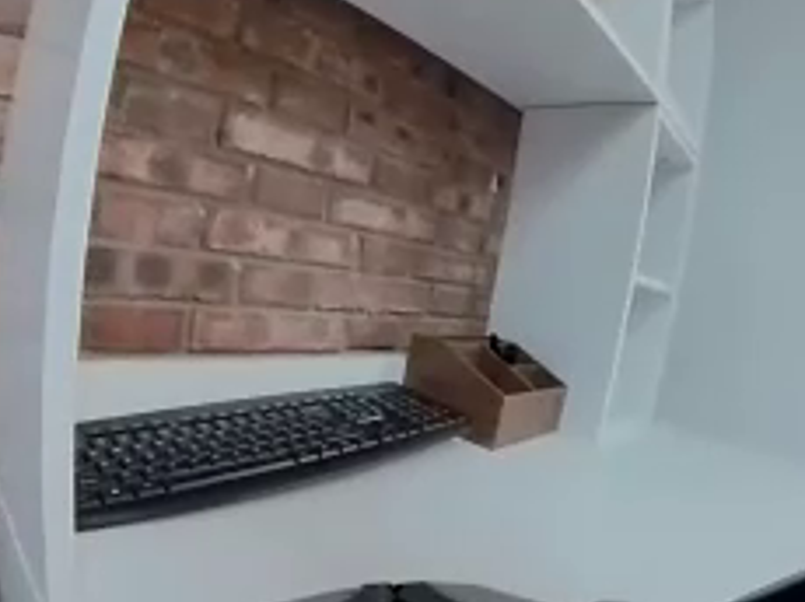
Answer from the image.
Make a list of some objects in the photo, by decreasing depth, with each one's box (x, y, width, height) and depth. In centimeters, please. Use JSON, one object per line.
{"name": "brown wooden box", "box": [406, 336, 161, 112], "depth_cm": 63.8}
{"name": "black keyboard", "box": [77, 385, 385, 143], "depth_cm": 38.5}

